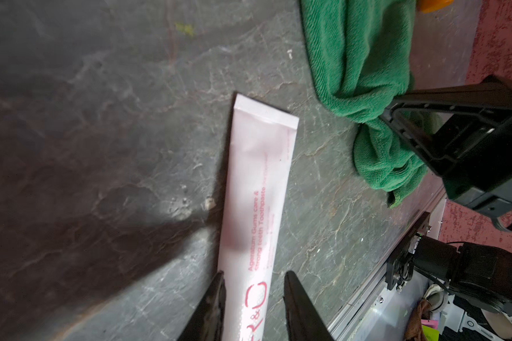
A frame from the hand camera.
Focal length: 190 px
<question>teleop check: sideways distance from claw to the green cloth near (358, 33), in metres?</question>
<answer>Right: 0.08 m.</answer>
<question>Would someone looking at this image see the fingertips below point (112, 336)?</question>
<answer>No.</answer>
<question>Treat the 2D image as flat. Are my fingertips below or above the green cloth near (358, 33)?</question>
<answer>Below.</answer>
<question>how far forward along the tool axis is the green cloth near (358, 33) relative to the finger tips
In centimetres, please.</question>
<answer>11 cm.</answer>
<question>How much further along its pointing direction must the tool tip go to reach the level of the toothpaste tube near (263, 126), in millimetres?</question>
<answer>57 mm.</answer>
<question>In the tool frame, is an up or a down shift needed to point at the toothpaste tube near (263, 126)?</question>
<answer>Up.</answer>
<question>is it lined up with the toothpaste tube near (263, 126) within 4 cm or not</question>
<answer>No.</answer>
